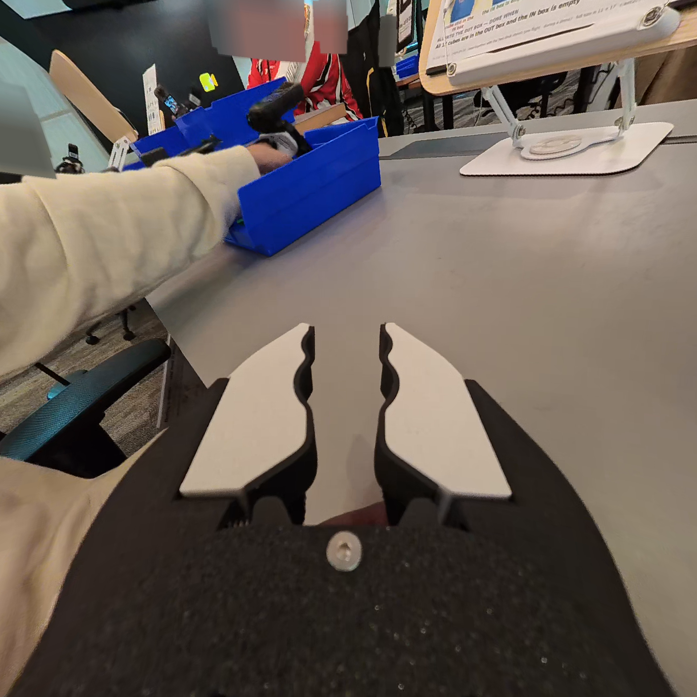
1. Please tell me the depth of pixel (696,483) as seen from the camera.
The camera is 0.132 m from pixel (696,483).
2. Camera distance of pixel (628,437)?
Looks like 0.152 m.
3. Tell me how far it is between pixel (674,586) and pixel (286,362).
roughly 0.171 m
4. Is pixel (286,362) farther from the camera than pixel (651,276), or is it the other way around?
Pixel (651,276), it's more distant.
